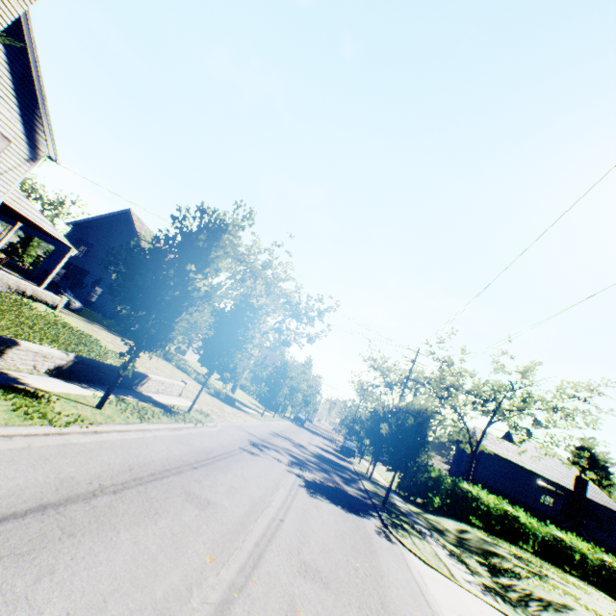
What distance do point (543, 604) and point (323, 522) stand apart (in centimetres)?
1010

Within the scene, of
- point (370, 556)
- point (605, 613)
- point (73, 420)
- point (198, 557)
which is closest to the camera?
point (198, 557)

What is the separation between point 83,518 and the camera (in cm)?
437

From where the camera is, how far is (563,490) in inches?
1332

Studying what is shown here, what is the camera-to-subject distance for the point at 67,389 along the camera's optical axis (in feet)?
30.1

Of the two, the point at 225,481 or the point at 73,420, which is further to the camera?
the point at 225,481

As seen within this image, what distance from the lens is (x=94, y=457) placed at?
6242mm

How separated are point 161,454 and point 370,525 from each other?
27.5 feet

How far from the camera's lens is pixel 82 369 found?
10781mm

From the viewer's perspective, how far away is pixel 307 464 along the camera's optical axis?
1786 cm

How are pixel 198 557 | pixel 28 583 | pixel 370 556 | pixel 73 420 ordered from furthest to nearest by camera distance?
pixel 370 556 > pixel 73 420 > pixel 198 557 > pixel 28 583

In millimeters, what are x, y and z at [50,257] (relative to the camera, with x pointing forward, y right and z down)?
(32312, -27011, -5301)

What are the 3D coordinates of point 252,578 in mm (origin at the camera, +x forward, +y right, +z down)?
(4941, -888, 4347)

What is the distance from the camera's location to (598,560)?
24141 millimetres

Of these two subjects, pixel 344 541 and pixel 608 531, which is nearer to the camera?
pixel 344 541

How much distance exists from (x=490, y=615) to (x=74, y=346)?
19341 millimetres

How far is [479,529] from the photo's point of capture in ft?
76.5

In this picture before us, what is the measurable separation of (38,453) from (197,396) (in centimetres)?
945

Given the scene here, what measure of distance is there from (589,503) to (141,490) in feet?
154

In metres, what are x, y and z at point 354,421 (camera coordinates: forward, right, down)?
(59.31, 8.99, 21.78)

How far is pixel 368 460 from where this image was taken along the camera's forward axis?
4859 centimetres

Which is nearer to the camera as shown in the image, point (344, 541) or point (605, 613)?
point (344, 541)

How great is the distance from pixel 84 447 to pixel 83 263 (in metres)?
32.3
